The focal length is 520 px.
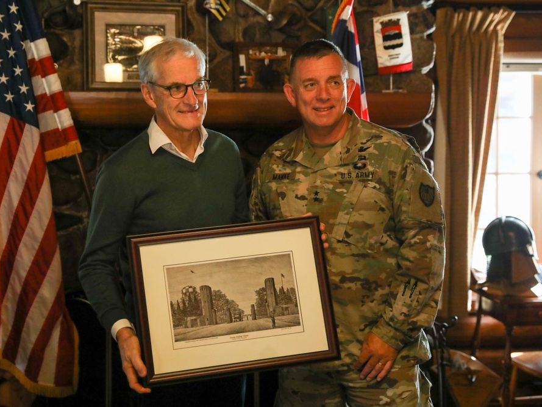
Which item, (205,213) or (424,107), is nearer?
(205,213)

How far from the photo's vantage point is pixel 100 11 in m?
2.67

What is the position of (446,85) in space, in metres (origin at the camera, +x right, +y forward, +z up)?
(1.08, 3.18, 0.73)

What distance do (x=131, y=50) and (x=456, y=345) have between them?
271 centimetres

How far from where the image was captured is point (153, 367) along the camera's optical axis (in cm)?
135

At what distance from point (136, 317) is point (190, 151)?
55cm

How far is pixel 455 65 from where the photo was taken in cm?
315

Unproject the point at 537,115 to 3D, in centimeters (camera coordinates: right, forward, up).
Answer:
(194, 377, 64)

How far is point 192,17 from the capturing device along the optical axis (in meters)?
2.80

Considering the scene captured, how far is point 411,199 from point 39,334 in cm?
173

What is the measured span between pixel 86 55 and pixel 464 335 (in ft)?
9.40

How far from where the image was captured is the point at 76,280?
2.76 metres

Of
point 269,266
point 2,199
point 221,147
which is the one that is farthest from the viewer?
point 2,199

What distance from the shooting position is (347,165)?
1.62 metres

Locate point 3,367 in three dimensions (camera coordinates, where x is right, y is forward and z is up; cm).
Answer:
(-115, 222, -70)

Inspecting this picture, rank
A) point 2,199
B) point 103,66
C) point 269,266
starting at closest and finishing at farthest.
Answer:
point 269,266 < point 2,199 < point 103,66

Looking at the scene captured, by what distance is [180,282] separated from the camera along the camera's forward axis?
4.65 feet

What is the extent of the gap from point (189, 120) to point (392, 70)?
1.61 metres

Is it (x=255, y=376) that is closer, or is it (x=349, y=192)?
(x=349, y=192)

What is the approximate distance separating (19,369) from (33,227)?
62 centimetres

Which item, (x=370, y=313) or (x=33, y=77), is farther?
(x=33, y=77)

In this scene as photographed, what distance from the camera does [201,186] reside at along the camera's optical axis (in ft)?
5.29

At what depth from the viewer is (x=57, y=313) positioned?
7.66 ft
